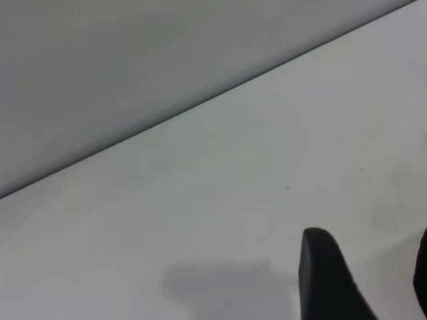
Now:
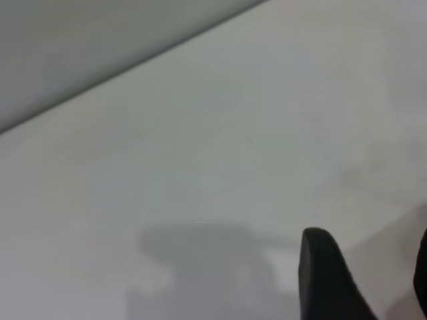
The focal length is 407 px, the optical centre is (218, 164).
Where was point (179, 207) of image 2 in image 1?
[217, 250]
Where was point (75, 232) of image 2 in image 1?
[116, 270]
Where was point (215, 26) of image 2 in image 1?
[256, 77]
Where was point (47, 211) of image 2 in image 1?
[91, 248]
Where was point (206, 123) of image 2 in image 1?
[245, 168]
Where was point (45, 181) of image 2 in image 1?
[92, 219]
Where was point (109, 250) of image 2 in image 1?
[148, 290]
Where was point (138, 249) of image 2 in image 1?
[176, 291]
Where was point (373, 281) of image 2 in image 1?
out of view
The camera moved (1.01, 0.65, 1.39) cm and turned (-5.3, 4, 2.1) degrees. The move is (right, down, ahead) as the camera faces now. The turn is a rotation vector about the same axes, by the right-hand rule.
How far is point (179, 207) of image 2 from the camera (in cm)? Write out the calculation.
Same point in image 1: (217, 250)
Lens distortion: small
Without the rotation = (217, 250) rotated by (5.3, -4, -2.1) degrees = (191, 212)
Shift in x = 191 - 179 = 12 px
Pixels from centre = 191 - 218 = -27 px
Depth = (focal length × move right - pixels from centre × move ahead) / shift = (407 × 1.01 - (-27) × 1.39) / 12 = (411.07 - (-37.53)) / 12 = 448.6 / 12 = 37.4 cm
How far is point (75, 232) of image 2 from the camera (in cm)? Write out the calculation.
Same point in image 1: (116, 270)
Lens distortion: small
Without the rotation = (116, 270) rotated by (5.3, -4, -2.1) degrees = (91, 236)
Shift in x = 91 - 75 = 16 px
Pixels from centre = 91 - 218 = -127 px
Depth = (focal length × move right - pixels from centre × move ahead) / shift = (407 × 1.01 - (-127) × 1.39) / 16 = (411.07 - (-176.53)) / 16 = 587.6 / 16 = 36.7 cm
